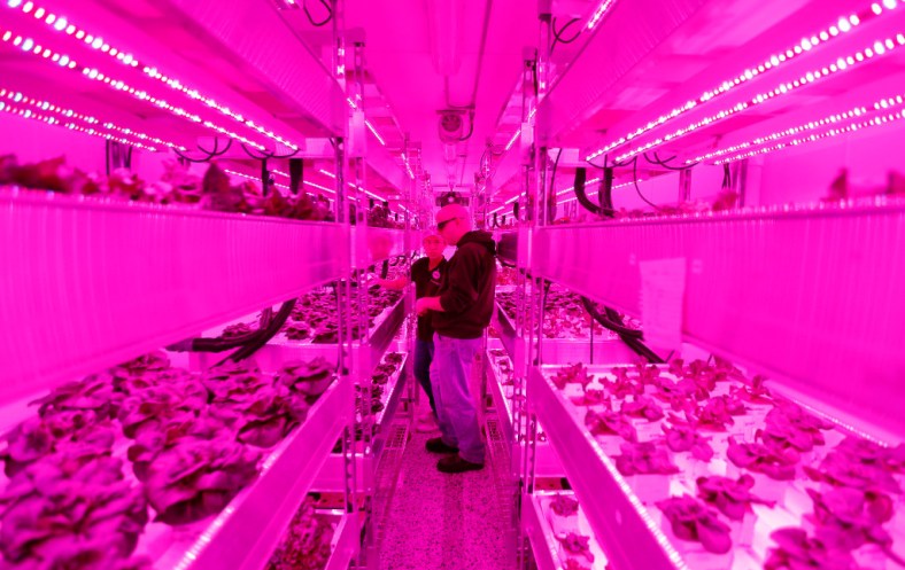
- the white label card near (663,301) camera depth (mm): 1499
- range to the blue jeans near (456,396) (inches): 157
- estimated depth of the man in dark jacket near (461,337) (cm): 400
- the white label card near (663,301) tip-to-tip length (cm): 23
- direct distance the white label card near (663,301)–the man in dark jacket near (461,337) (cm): 257
